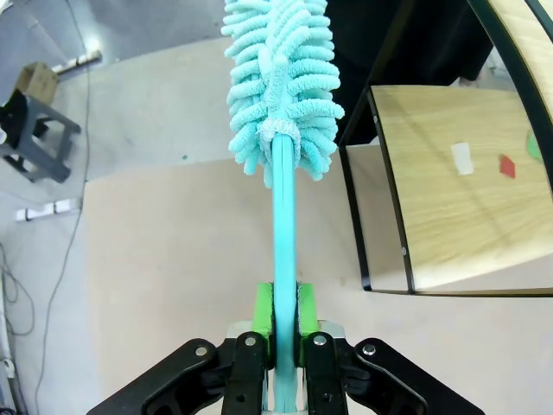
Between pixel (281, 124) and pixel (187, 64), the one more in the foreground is pixel (281, 124).
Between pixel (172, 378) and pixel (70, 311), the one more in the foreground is pixel (172, 378).
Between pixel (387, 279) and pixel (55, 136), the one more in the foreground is pixel (387, 279).
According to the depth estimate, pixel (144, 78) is 1.5m from the camera.
